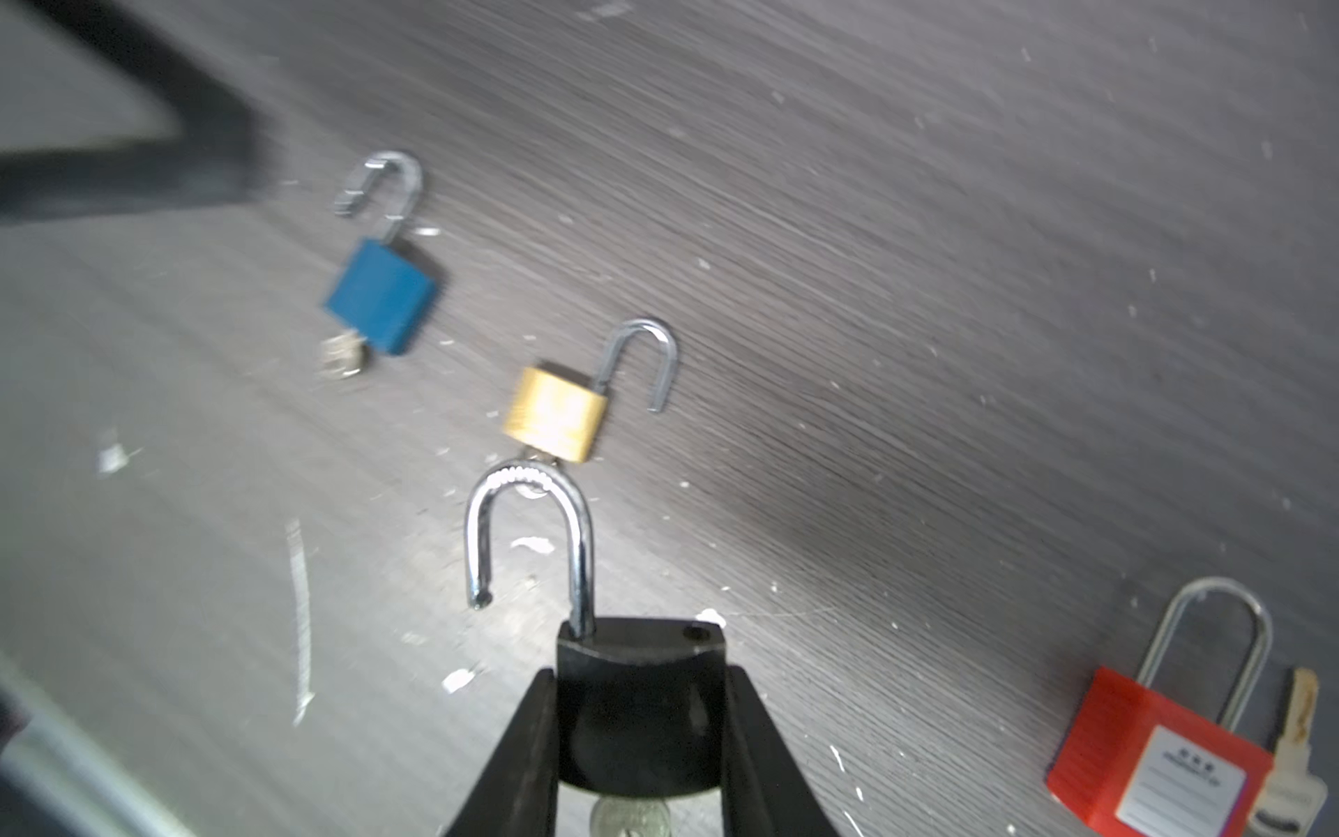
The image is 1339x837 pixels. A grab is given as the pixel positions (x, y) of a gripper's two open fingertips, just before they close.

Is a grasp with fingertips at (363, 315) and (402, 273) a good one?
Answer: No

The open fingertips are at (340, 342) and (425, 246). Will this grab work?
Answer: Yes

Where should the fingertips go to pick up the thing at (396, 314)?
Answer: [[340, 266], [442, 337]]

